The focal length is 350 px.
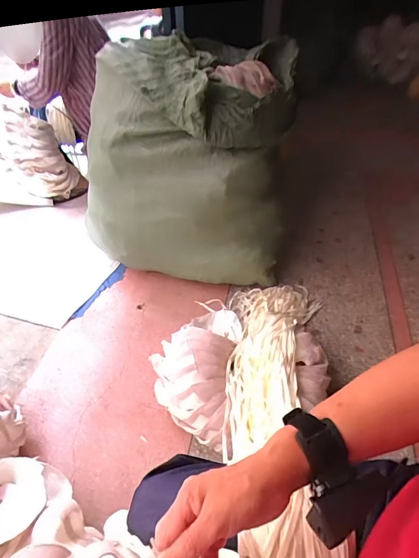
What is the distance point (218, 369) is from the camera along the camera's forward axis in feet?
2.818

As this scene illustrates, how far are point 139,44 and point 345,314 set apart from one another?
1.041 m

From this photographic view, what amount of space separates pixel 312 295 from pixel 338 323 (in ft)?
0.482

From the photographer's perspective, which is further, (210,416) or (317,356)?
(317,356)

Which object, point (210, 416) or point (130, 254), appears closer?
point (210, 416)

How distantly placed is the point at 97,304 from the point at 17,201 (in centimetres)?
82.1

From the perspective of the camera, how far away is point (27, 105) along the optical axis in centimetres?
150.6

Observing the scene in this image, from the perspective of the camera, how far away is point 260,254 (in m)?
1.202

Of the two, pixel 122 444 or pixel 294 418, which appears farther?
pixel 122 444

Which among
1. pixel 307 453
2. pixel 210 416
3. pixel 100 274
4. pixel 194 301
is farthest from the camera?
pixel 100 274

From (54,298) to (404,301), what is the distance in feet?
4.370

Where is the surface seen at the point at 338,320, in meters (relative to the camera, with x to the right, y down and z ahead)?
(0.427, 0.138, 1.160)

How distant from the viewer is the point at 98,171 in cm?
112.6

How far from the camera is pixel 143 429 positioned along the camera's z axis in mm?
905

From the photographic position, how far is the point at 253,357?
0.873 m

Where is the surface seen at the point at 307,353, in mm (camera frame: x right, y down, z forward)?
(247, 189, 891)

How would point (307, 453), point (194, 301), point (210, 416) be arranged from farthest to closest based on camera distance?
point (194, 301), point (210, 416), point (307, 453)

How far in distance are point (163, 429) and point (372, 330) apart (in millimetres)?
717

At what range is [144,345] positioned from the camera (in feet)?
3.575

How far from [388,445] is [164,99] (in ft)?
3.104

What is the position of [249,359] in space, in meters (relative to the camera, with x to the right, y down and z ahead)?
(0.100, 0.201, 0.877)

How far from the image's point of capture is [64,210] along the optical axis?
63.57 inches

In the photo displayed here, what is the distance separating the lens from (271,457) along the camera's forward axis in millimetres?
289
